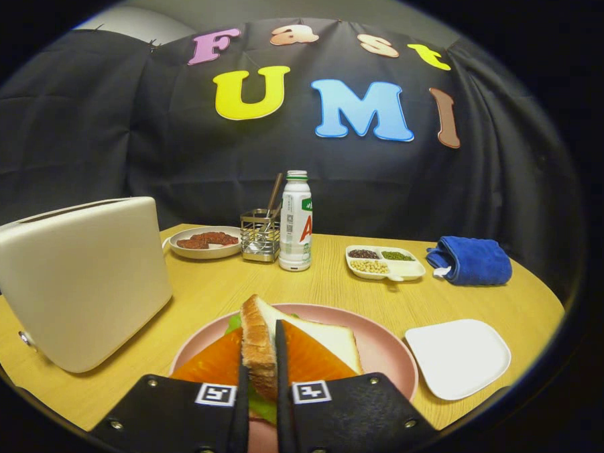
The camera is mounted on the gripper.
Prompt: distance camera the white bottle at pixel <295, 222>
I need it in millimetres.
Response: approx. 389 mm

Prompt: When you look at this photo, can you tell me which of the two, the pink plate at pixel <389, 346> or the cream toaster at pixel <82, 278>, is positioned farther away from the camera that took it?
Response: the pink plate

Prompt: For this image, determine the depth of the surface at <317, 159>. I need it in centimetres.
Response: approx. 72.1 cm

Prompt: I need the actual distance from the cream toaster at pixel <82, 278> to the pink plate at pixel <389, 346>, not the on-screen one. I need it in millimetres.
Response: approx. 306 mm

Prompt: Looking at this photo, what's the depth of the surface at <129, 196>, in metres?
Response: approx. 0.786 m

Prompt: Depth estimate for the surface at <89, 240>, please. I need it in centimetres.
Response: approx. 12.0 cm

